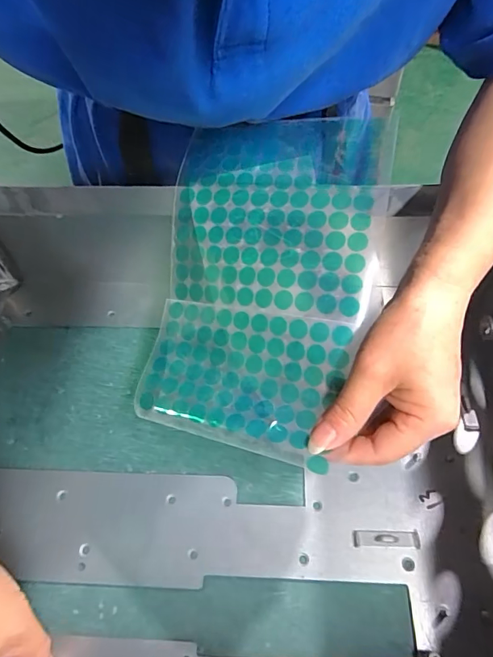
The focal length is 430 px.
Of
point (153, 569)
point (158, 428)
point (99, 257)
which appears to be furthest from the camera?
point (99, 257)

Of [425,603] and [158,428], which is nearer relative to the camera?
[425,603]

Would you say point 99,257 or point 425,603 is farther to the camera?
point 99,257

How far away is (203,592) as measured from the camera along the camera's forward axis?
0.280m

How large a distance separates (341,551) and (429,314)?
6.85 inches

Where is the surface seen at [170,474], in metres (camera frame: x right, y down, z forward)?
(-0.056, 0.108, 0.323)

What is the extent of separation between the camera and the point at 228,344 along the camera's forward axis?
0.279 m

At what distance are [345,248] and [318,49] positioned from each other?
4.21 inches

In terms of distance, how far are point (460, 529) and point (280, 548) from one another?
0.123 metres

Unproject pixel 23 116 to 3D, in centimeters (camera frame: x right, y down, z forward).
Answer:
(-92.0, -87.4, 177.3)

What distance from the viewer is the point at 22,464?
332mm

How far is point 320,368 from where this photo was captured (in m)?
0.250

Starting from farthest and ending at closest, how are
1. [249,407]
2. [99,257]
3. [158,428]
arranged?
[99,257] > [158,428] > [249,407]

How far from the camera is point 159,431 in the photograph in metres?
0.346

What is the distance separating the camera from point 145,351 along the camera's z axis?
0.382 metres

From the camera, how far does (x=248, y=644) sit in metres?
0.265

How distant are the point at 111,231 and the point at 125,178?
1.97 inches

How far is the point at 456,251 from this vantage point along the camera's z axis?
22.8cm

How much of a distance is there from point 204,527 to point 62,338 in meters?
0.212

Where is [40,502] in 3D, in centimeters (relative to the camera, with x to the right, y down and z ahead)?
(-14.8, 12.5, 31.4)

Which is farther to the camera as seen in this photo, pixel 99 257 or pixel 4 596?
pixel 99 257

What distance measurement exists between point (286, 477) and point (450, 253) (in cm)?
19.1

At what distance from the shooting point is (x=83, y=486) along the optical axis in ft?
1.051
